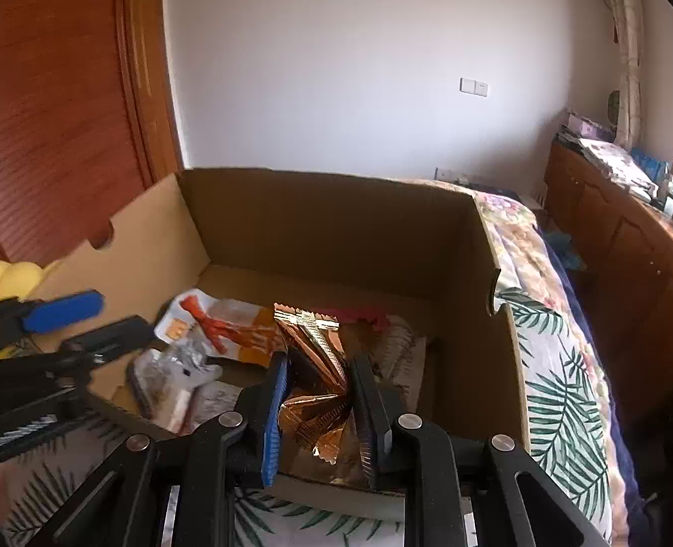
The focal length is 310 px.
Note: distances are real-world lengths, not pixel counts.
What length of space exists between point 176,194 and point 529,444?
0.360 m

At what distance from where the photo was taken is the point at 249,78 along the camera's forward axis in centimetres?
162.4

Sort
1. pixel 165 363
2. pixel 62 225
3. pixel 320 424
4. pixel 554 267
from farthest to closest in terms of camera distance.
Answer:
1. pixel 554 267
2. pixel 62 225
3. pixel 165 363
4. pixel 320 424

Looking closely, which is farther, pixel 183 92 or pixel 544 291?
pixel 183 92

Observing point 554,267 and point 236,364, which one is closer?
point 236,364

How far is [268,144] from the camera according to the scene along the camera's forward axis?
1.919 m

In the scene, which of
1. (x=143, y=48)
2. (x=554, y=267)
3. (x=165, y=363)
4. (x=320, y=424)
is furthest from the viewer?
(x=143, y=48)

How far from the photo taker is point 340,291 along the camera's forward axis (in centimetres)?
33.2

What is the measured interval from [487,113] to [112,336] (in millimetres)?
2029

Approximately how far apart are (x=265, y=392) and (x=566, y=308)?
897mm

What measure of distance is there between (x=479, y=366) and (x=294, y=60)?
1.939m

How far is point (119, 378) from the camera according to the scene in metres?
0.223

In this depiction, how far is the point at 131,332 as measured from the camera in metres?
0.134

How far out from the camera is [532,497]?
0.047 m

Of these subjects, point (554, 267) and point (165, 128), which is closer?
point (554, 267)

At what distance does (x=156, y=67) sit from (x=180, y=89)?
0.904 ft

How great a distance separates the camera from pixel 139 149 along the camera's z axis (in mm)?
957

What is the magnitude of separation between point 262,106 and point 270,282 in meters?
1.821

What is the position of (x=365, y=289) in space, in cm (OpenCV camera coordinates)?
(3.1, 1.8, 33.4)

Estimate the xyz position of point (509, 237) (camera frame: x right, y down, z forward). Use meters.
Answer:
(0.589, -0.126, 0.930)

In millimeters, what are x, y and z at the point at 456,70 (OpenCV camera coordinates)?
(711, -1179, 1417)

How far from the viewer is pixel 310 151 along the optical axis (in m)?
1.918

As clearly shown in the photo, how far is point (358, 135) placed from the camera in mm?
1802
